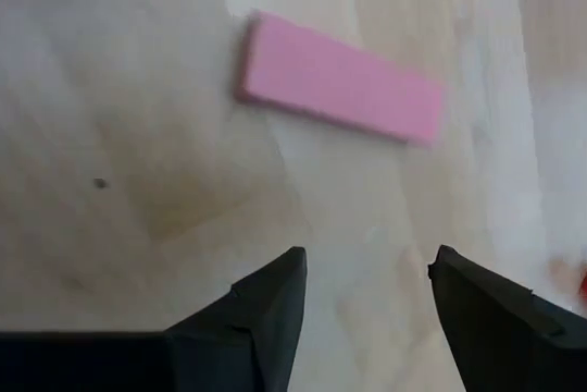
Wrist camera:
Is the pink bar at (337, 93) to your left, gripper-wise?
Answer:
Yes.
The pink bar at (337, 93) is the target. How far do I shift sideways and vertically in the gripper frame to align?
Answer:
1.1 centimetres to the left, 4.7 centimetres up.
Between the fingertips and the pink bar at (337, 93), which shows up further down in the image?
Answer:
The fingertips.
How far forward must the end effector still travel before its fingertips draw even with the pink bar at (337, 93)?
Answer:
Approximately 3.4 centimetres.
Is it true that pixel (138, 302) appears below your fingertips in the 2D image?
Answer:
Yes.
